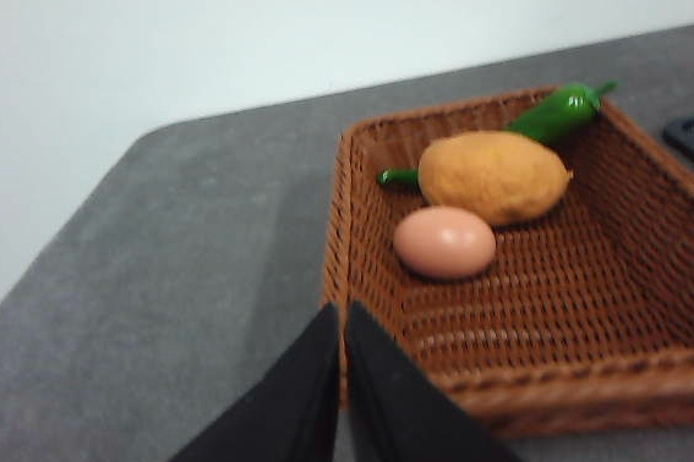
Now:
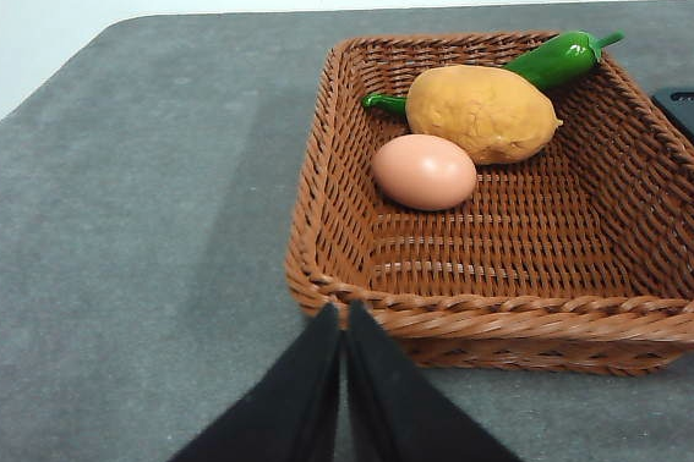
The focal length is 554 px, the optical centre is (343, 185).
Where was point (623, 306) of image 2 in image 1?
[651, 361]
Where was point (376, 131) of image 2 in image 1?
[395, 205]
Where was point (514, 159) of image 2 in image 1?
[532, 216]
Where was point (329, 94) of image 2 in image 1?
[343, 180]
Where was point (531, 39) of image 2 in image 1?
[531, 97]
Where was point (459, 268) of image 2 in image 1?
[492, 335]
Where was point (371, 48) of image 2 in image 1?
[379, 127]
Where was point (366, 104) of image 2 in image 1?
[382, 181]
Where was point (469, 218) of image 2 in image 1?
[496, 281]
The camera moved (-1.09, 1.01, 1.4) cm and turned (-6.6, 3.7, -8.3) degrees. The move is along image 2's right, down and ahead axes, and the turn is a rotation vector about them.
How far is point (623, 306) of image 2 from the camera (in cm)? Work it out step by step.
In image 1: (651, 361)
Lens distortion: small
Without the rotation = (651, 361) rotated by (6.6, -3.7, 8.3) degrees = (575, 326)
Disparity in x = 575 - 623 = -48 px
Pixels from centre = 575 - 343 = 232 px
Depth = (focal length * move right - pixels from centre * move ahead) / disparity = (554 * (-1.09) - 232 * 1.4) / (-48) = (-603.86 - 324.8) / (-48) = -928.66 / (-48) = 19.3 cm
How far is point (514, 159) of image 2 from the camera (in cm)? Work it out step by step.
In image 1: (532, 216)
Lens distortion: small
Without the rotation = (532, 216) rotated by (6.6, -3.7, 8.3) degrees = (491, 176)
Disparity in x = 491 - 514 = -23 px
Pixels from centre = 491 - 343 = 148 px
Depth = (focal length * move right - pixels from centre * move ahead) / disparity = (554 * (-1.09) - 148 * 1.4) / (-23) = (-603.86 - 207.2) / (-23) = -811.06 / (-23) = 35.3 cm
